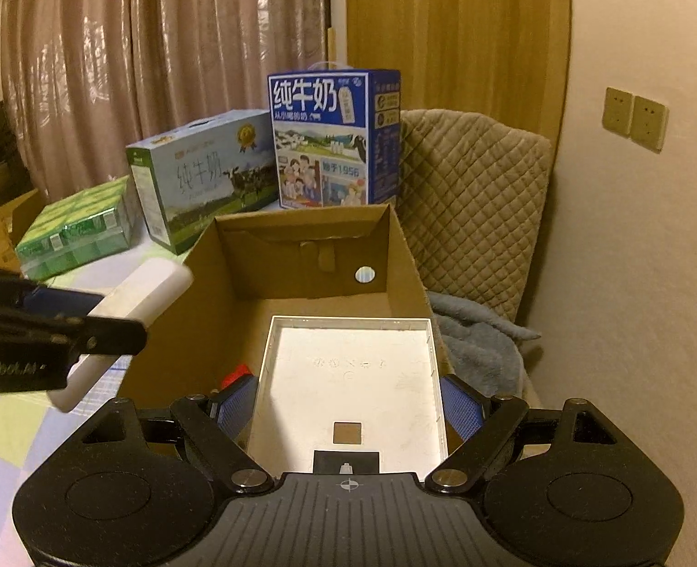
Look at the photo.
(1) Compare the depth of the surface at (212, 384) and the surface at (111, 194). Which is farther? Reply in plain English.
Solution: It's the surface at (111, 194).
(2) please estimate depth for the surface at (298, 29)
[cm] Reply in plain English.
Solution: That's 115.5 centimetres.
(3) For my depth test, please say which of the surface at (149, 97) and the surface at (356, 175) is the farther object. Reply in plain English.
Solution: The surface at (149, 97), it's more distant.
(4) How far from the camera would you say the surface at (347, 411) is? [cm] Reply in plain English.
Solution: 13.7 centimetres from the camera.
(5) Looking at this photo, what's the depth of the surface at (133, 231)? [cm] Reply in plain English.
Solution: About 64.9 centimetres from the camera.
(6) How much is the distance from the surface at (149, 97) to the surface at (347, 411)? [cm] Reply in plain English.
Solution: 159.8 centimetres or so.
(7) how far apart the surface at (356, 175) and the surface at (212, 384)
[cm] Reply in plain English.
Solution: Roughly 38.8 centimetres.
